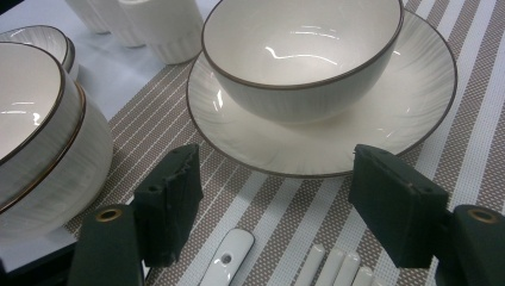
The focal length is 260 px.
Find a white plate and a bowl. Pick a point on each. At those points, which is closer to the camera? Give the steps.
White plate: at (398, 113), depth: about 17.4 cm
Bowl: at (55, 130), depth: about 13.2 cm
Compare the depths: 13.2 < 17.4
Closer: bowl
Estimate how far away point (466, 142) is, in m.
0.165
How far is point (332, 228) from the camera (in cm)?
15.3
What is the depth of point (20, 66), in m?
0.168
